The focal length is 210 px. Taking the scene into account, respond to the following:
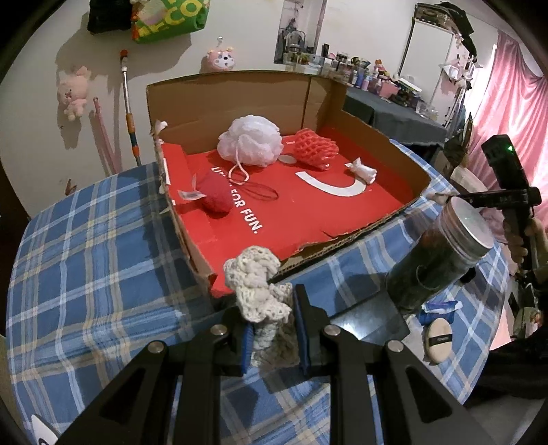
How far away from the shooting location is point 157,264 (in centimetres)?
19.1

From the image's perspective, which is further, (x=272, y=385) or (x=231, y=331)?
(x=272, y=385)

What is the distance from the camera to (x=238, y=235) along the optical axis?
22.5 cm

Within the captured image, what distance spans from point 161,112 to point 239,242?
0.22 m

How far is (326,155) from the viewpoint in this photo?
308 mm

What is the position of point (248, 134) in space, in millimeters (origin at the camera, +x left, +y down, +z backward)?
(36, -145, -268)

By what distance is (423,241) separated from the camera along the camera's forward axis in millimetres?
151

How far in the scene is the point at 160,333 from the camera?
146 millimetres

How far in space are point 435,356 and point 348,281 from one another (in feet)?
0.46

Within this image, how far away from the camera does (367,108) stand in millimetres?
685

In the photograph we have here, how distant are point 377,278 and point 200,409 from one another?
224 millimetres

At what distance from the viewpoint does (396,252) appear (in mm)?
243

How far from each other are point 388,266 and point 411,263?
6.8 centimetres

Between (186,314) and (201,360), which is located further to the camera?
(186,314)

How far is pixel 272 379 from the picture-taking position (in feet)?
0.47

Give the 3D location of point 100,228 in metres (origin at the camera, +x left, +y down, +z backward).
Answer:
(0.228, -0.013, -0.206)

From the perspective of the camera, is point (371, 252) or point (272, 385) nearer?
point (272, 385)
